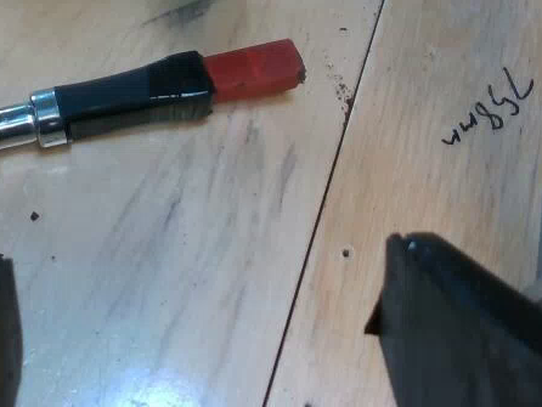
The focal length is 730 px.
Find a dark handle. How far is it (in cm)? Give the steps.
Pixel: (173, 90)
Edges: (61, 118), (210, 81)
Size in the image = sqrt((210 - 61)**2 + (118 - 81)**2) = 154 px
True size ~ 7.1 cm
Distance from the camera = focal length * true size / size in the image = 730 * 7.1 / 154 = 33.7 cm
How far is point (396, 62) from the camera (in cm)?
39.1
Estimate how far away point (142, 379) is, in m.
0.29
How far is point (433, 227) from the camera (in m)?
0.34
